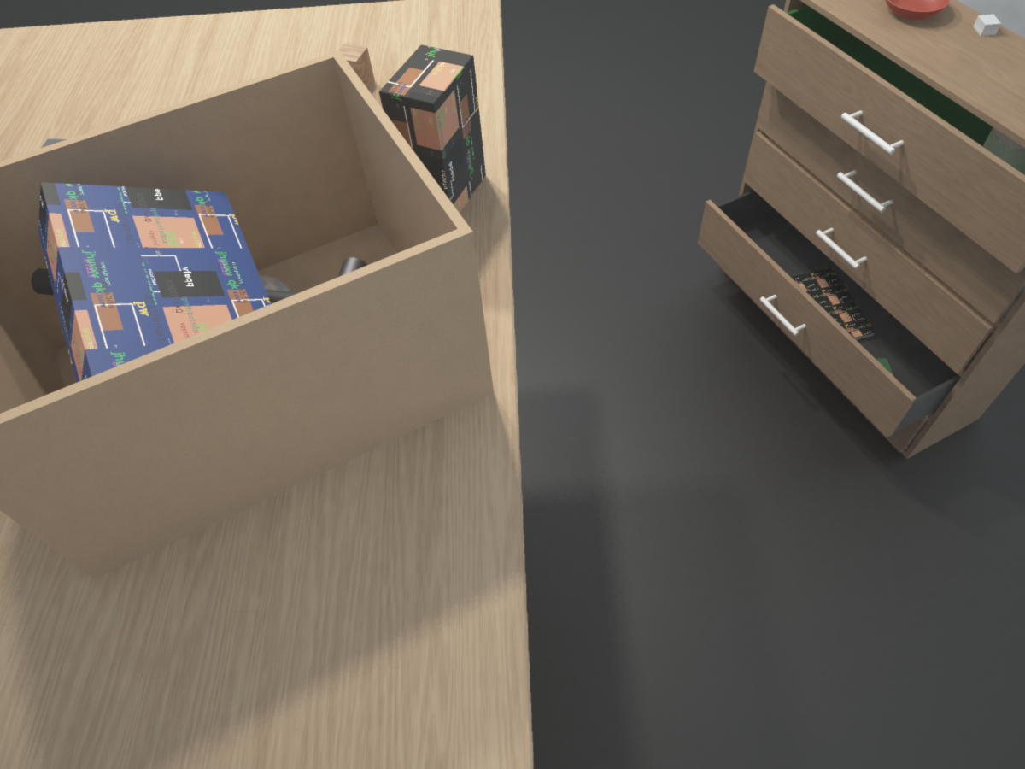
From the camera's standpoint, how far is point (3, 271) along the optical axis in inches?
28.79

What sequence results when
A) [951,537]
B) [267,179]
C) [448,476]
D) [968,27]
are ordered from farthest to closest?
[951,537] → [968,27] → [267,179] → [448,476]

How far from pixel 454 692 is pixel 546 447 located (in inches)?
46.25

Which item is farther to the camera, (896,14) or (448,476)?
(896,14)

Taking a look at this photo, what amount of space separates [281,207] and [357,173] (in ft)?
0.30

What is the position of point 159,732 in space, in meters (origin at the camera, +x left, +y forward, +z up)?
(0.278, 0.590, -0.274)

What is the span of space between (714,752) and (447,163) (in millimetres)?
1146

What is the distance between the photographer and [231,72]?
1127mm

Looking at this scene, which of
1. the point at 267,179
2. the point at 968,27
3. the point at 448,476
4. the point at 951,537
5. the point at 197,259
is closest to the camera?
the point at 197,259

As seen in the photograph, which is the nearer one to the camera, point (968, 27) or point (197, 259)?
point (197, 259)

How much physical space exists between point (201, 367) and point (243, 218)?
0.32 metres

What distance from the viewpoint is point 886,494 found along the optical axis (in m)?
1.64

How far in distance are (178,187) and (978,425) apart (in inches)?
68.43

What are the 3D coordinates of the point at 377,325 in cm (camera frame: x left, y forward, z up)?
(10.9, 60.8, 4.7)

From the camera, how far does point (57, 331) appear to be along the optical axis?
0.81m

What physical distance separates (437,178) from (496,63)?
34.4 centimetres

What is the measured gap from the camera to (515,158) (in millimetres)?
2377

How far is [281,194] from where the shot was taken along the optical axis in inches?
32.19

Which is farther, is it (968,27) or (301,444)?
(968,27)

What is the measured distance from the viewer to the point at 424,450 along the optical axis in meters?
0.73

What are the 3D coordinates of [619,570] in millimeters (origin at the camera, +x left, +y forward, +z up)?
(-225, 1577, -390)

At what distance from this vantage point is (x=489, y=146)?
0.99 meters

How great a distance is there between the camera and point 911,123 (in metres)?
1.25
